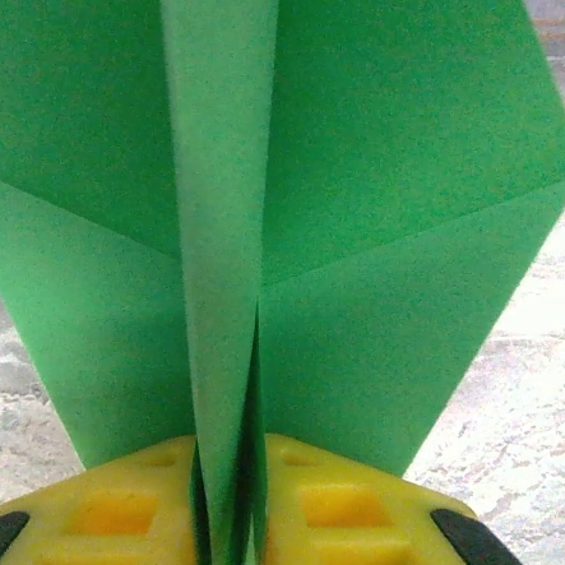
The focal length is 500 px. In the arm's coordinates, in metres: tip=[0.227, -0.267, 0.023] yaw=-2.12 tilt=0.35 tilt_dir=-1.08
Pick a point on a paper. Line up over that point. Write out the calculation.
Paper: pixel (100, 161)
Going straight down, the gripper lands at: (219, 439)
Gap right in the picture ≈ -0.020 m
Gap up in the picture ≈ 0.054 m
Picture right, in the arm's axes = (cos(yaw), sin(yaw)) = (cos(-2.12), sin(-2.12)) = (-0.522, -0.853)
Picture up, in the arm's axes = (-sin(yaw), cos(yaw)) = (0.853, -0.522)
Move = gap right * picture right + gap up * picture up = -0.020 * (-0.522, -0.853) + 0.054 * (0.853, -0.522) = (0.057, -0.011) m
New position = tip + move = (0.227, -0.267) + (0.057, -0.011) = (0.284, -0.278) m
Distance to move = sqrt(0.057^2 + (-0.011)^2) = 0.058 m
Already lined up (within 0.02 m)? 0.058 >= 0.02, so no
